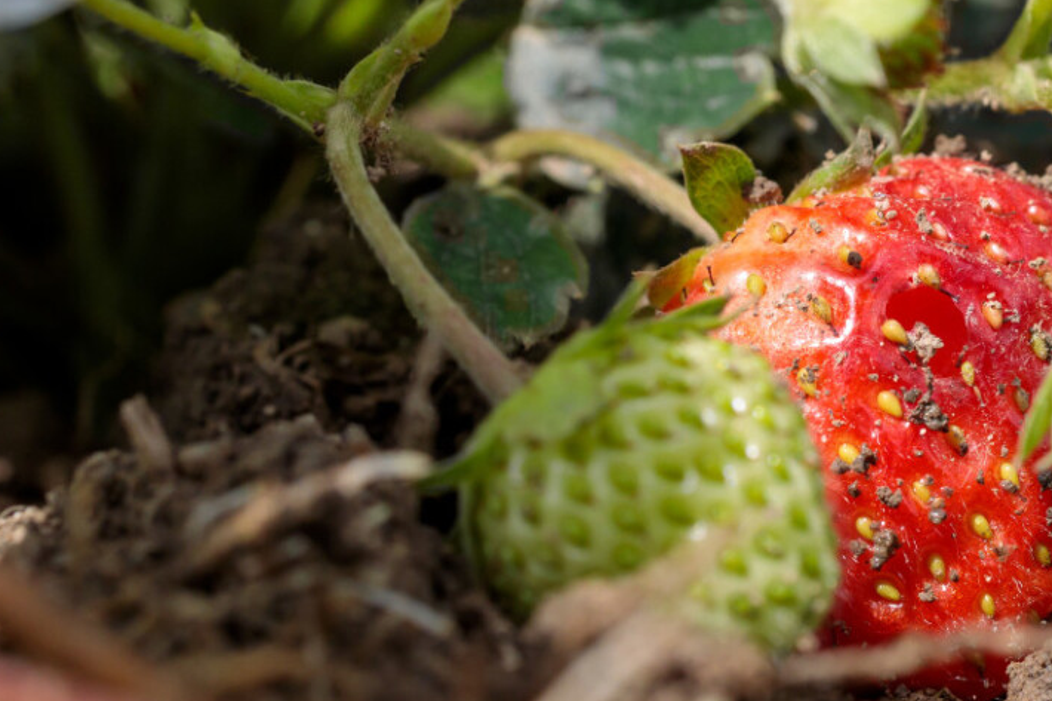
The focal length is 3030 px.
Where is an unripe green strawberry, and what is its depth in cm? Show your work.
Position in the image: (654, 476)
Edges: (477, 430), (830, 522)
Size in pixels = √((830 - 477)² + (522 - 430)²) = 365 px
Physical size ≈ 2.2 cm
Depth = focal length × physical size / size in pixels = 3030 × 2.2 / 365 = 18.3 cm
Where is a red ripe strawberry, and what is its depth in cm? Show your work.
Position in the image: (923, 391)
Edges: (879, 175), (997, 692)
Size in pixels = √((997 - 879)² + (692 - 175)²) = 530 px
Physical size ≈ 3.6 cm
Depth = focal length × physical size / size in pixels = 3030 × 3.6 / 530 = 20.6 cm
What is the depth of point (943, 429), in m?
0.205
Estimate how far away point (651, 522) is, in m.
0.180
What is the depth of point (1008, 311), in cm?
21.0
